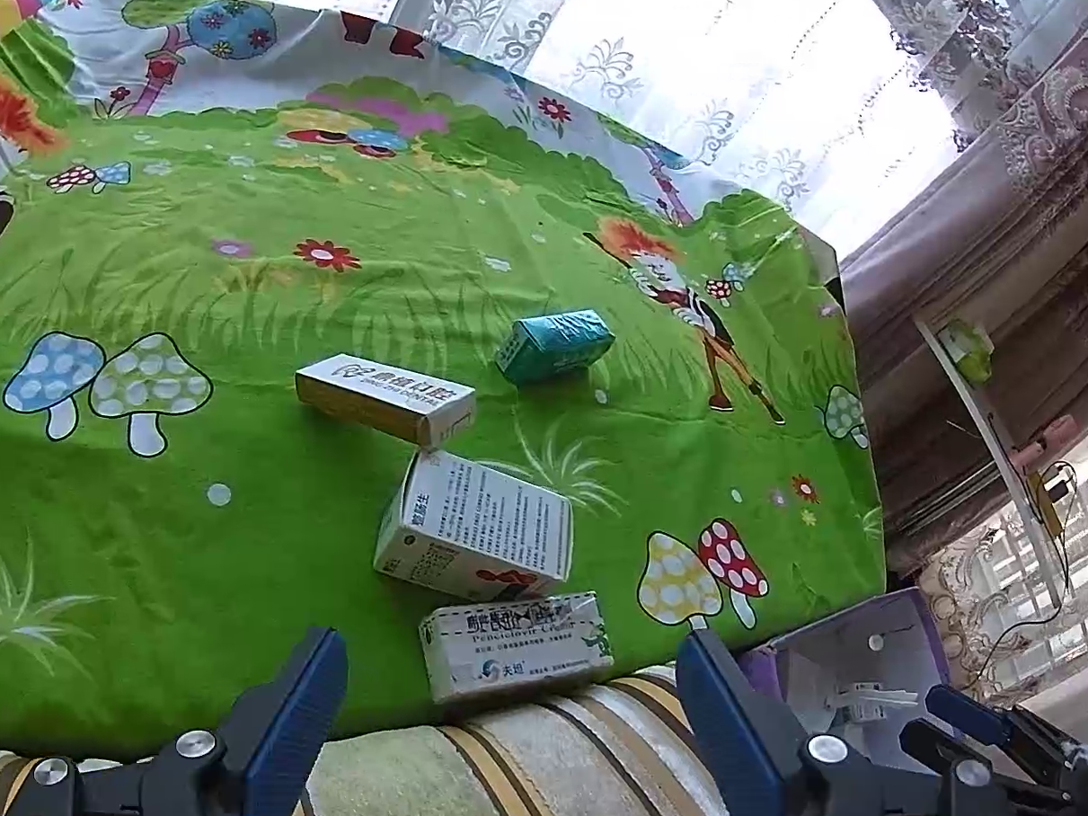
### If I push the green cartoon cloth at pixel (160, 566) from its left side, will it move away from the centre or toward the centre of the photo?
toward the centre

### If the image were rotated a full 360 degrees, which side would the green cartoon cloth at pixel (160, 566) be on, right or left?
left

